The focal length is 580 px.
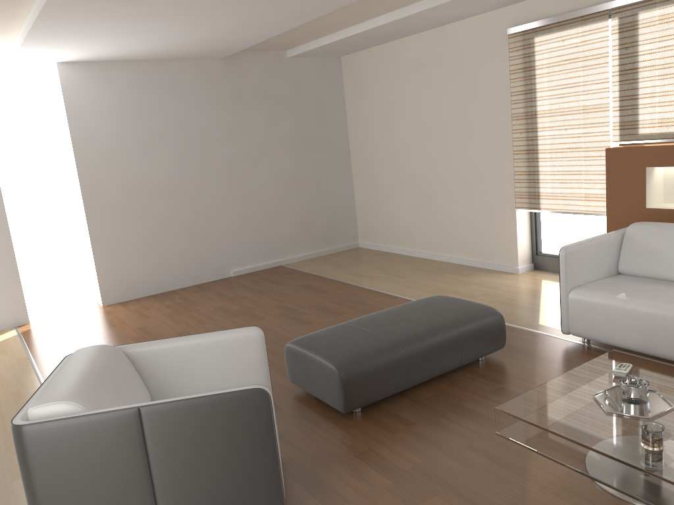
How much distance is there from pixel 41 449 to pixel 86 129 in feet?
15.2

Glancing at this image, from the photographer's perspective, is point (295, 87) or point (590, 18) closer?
point (590, 18)

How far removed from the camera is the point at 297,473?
2729mm

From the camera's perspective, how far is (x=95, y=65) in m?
5.94

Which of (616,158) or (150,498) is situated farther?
(616,158)

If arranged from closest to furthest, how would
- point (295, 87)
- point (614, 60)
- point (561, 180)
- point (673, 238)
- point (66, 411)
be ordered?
point (66, 411) → point (673, 238) → point (614, 60) → point (561, 180) → point (295, 87)

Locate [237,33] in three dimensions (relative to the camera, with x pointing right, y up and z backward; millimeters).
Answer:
(-899, 1973, -5262)

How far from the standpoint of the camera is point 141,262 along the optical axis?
6405 mm

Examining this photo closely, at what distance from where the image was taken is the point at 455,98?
6045 millimetres

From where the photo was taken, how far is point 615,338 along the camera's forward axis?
3.60 metres

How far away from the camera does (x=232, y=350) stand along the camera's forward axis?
2.80 meters

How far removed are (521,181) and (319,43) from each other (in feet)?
8.93

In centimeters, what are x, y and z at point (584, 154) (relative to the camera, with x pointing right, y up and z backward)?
(209, 83, -493)

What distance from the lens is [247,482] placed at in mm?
2168

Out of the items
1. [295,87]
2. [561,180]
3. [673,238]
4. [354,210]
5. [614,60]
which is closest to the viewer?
[673,238]

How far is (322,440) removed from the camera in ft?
9.83

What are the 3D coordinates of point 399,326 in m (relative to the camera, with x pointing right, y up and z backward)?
(0.38, -0.45, -3.55)

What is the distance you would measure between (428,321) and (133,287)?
3.95 m

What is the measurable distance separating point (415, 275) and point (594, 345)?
98.5 inches

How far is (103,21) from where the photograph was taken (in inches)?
167

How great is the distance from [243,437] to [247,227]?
200 inches

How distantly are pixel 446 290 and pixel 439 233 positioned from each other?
4.28 ft
